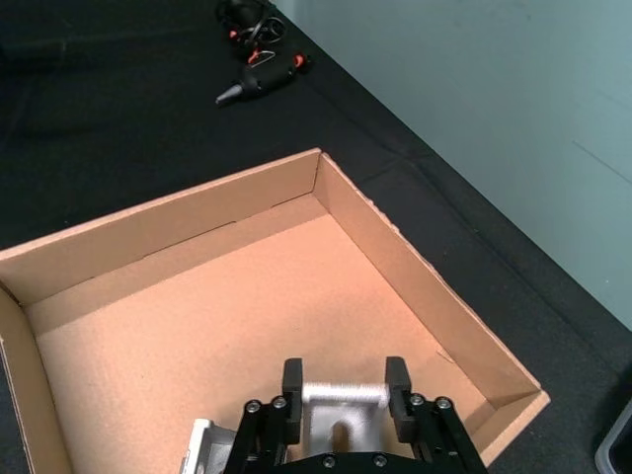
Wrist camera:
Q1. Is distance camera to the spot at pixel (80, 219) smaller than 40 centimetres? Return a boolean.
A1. true

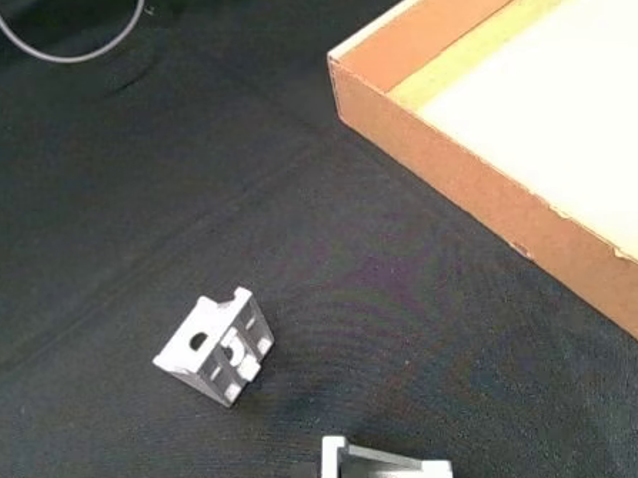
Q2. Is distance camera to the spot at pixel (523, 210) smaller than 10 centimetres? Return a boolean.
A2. false

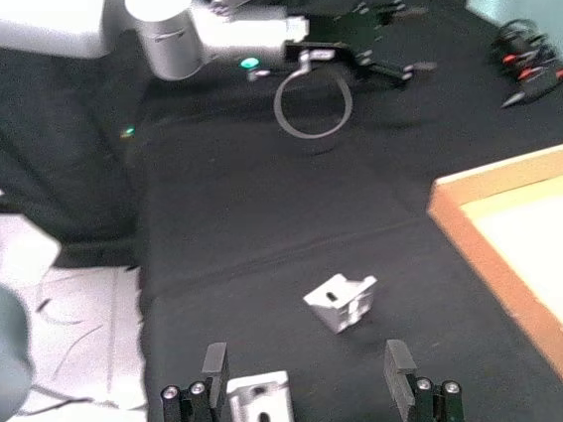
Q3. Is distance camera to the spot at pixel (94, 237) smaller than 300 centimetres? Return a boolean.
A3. true

